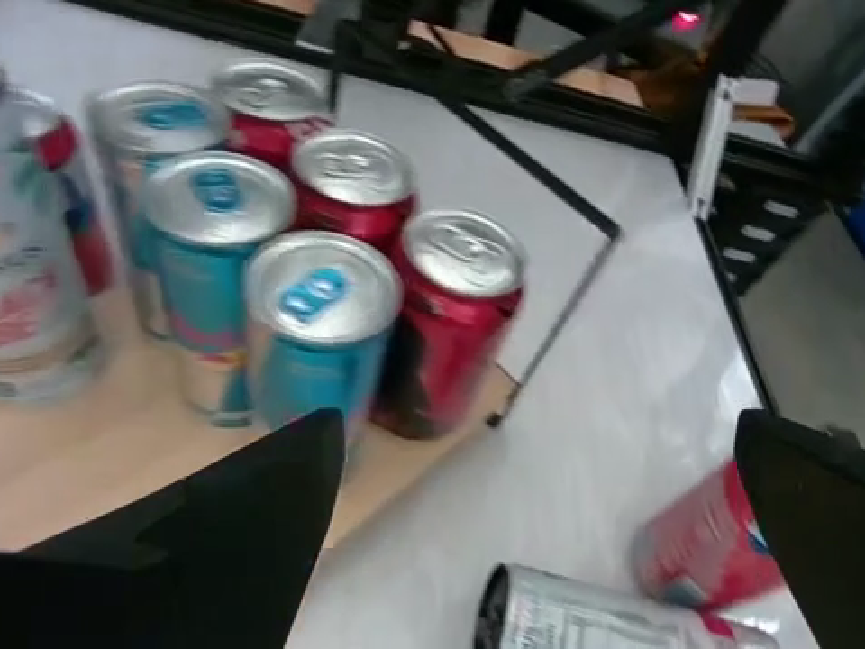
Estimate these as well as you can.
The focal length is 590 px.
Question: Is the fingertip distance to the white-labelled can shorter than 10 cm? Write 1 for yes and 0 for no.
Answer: 0

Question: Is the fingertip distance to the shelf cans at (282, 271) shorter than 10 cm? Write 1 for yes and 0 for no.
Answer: 0

